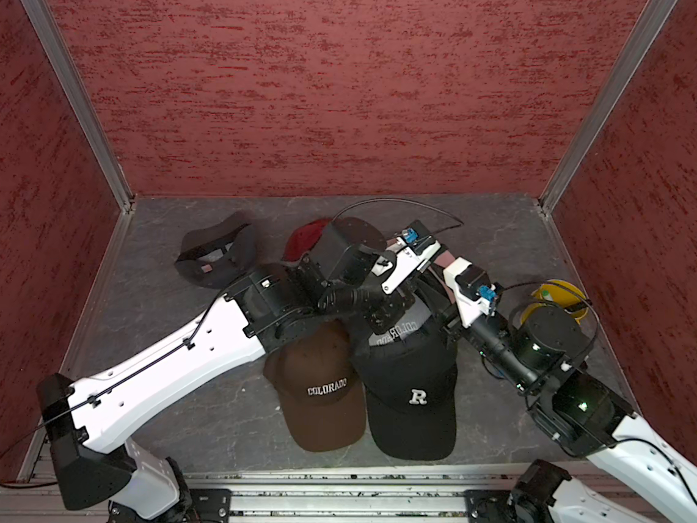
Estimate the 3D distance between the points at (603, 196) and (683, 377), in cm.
42.3
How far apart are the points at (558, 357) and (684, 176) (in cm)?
58.2
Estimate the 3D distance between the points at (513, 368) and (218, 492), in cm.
54.7
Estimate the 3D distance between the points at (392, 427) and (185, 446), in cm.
39.2
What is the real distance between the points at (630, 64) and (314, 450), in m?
1.022
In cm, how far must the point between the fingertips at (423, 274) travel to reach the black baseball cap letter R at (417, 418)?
34.7
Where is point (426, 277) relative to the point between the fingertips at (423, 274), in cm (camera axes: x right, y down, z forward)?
-0.2, 0.3, -2.5
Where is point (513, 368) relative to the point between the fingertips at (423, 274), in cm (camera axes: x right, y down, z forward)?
8.6, 10.9, -11.1
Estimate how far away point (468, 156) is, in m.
1.148
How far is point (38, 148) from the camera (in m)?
0.890
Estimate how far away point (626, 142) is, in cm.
96.8
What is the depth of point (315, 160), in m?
1.165
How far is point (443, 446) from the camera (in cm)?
82.7
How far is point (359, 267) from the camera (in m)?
0.471
